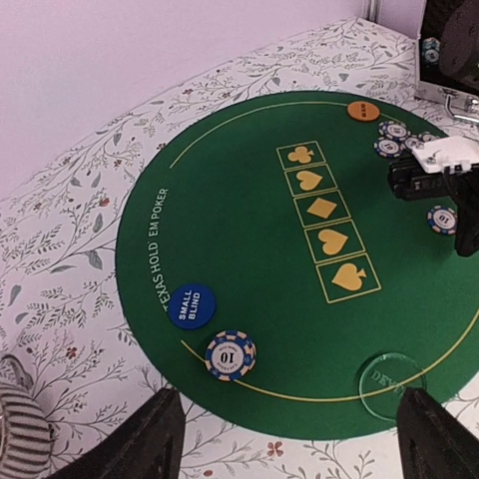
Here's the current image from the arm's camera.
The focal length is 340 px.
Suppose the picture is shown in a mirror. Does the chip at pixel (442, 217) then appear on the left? yes
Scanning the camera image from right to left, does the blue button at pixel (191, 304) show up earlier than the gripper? no
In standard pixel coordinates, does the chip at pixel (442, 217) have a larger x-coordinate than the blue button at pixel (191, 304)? yes
